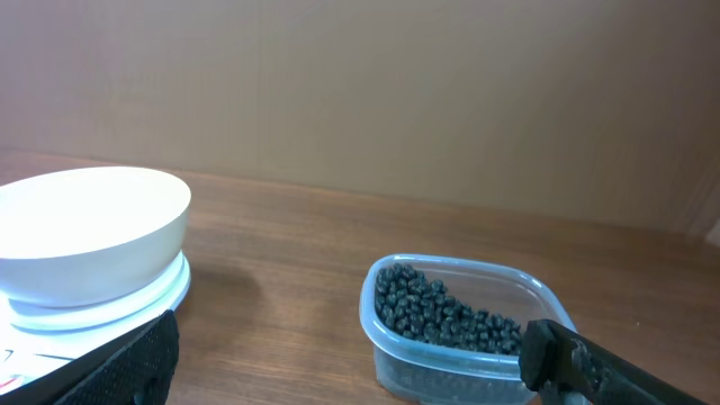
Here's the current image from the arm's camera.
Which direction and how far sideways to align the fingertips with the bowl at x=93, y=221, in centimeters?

27.1 cm left, roughly.

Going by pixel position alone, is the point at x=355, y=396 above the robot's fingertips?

No.

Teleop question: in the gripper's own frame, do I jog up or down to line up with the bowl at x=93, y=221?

Go down.

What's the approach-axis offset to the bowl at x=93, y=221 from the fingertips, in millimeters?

The bowl at x=93, y=221: 256 mm.

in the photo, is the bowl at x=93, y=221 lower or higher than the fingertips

In the photo, the bowl at x=93, y=221 appears higher than the fingertips.

